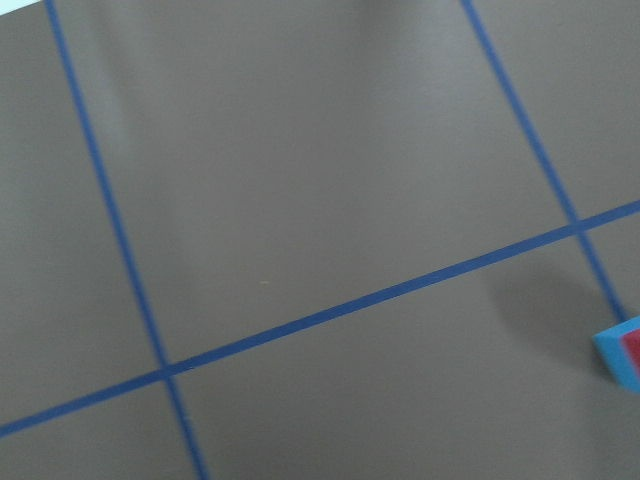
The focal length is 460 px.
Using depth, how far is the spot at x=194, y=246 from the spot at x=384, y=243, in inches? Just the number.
6.6
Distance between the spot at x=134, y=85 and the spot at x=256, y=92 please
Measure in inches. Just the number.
4.6
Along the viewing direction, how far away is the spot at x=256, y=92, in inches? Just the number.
17.0
